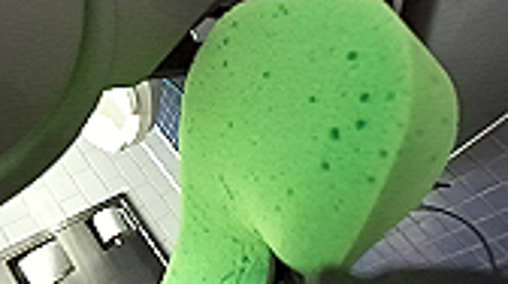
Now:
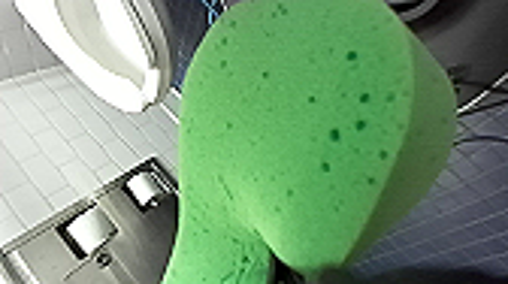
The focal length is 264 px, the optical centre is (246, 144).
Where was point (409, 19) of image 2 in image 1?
hidden
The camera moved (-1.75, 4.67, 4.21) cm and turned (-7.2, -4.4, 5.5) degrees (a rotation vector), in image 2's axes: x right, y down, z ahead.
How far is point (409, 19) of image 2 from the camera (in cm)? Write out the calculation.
Match in image 1: hidden, so can't triangulate
Depth by eye ≈ 32.4 cm
